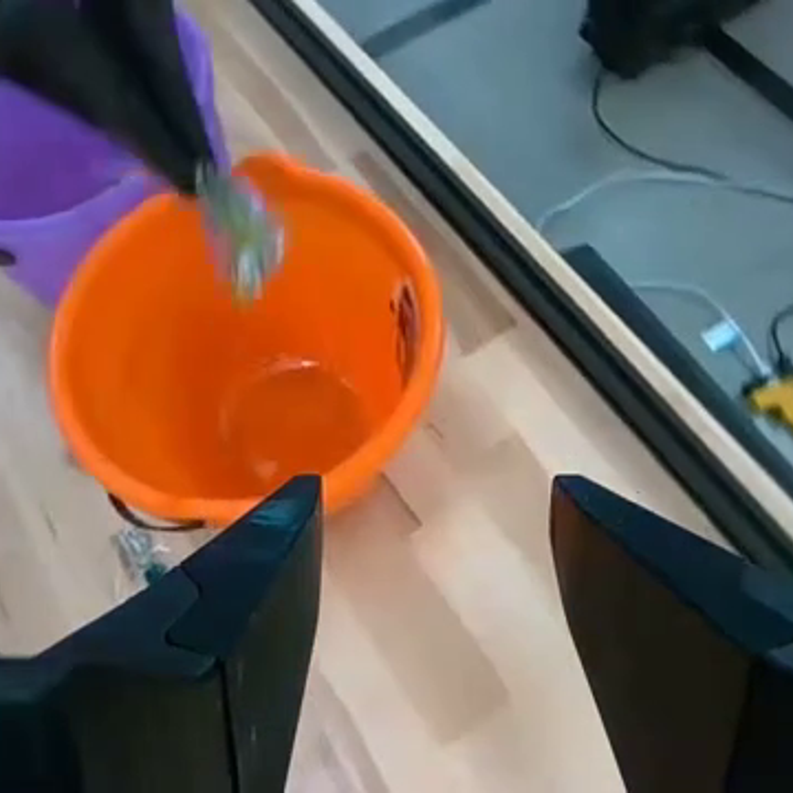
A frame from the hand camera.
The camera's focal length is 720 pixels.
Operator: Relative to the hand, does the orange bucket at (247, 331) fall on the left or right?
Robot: left
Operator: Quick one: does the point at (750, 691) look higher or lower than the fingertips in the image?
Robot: lower
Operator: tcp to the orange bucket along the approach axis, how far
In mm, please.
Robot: 290 mm
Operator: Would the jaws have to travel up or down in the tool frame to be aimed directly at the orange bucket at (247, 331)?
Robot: down
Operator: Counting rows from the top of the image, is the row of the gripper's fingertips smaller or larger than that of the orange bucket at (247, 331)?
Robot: larger
